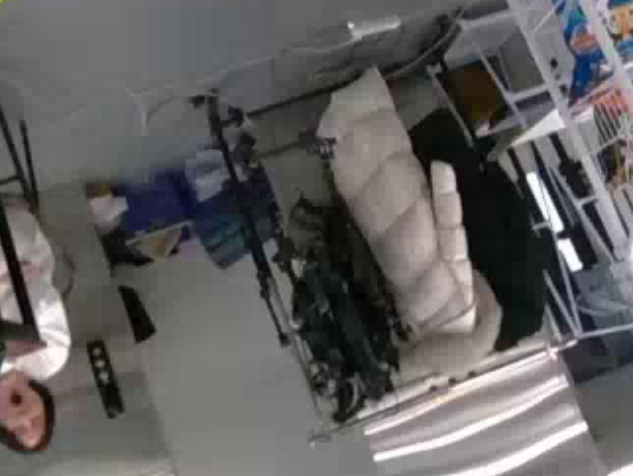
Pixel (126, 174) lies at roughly 13.1 feet from the camera.
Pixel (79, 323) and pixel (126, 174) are 2.6 feet apart.
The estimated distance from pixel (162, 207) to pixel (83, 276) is 2.2 feet.
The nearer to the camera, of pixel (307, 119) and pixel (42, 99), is pixel (42, 99).
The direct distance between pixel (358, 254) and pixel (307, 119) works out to 2.4 feet.
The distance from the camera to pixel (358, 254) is 11.1 feet.
